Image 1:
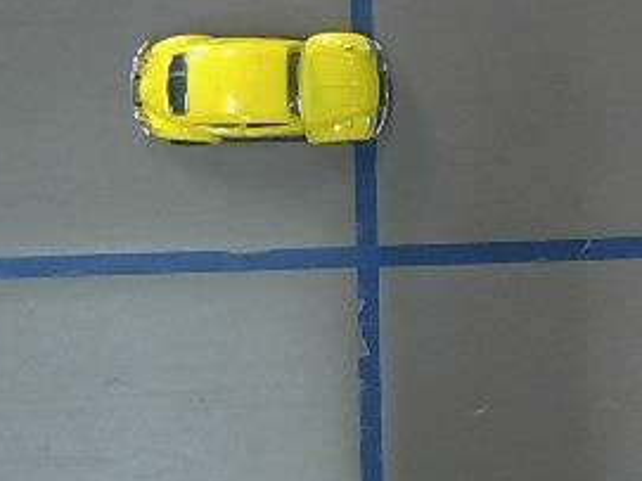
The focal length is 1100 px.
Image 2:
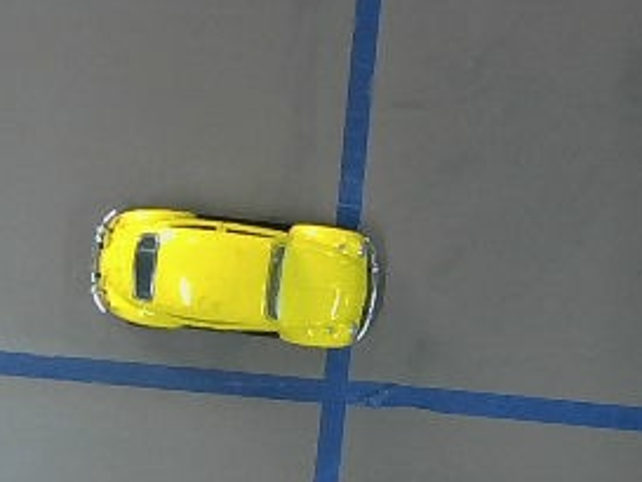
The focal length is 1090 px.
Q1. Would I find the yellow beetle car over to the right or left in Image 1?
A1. left

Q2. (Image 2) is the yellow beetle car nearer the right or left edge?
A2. left

